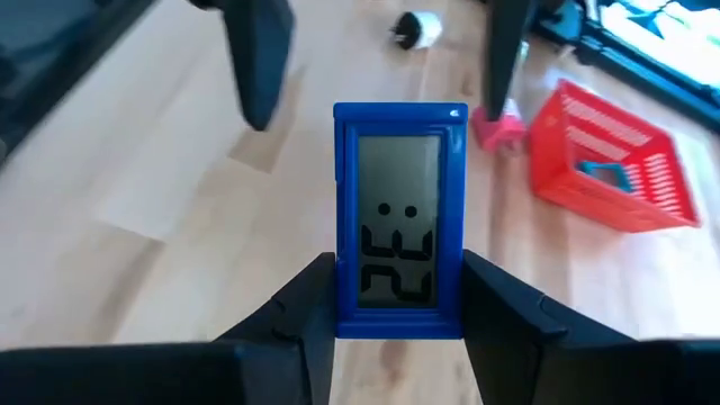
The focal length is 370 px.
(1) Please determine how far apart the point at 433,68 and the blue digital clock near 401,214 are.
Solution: 320 mm.
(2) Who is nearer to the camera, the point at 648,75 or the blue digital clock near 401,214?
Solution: The blue digital clock near 401,214.
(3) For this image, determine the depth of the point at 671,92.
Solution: 527 mm.
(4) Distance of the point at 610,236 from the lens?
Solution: 364 mm.
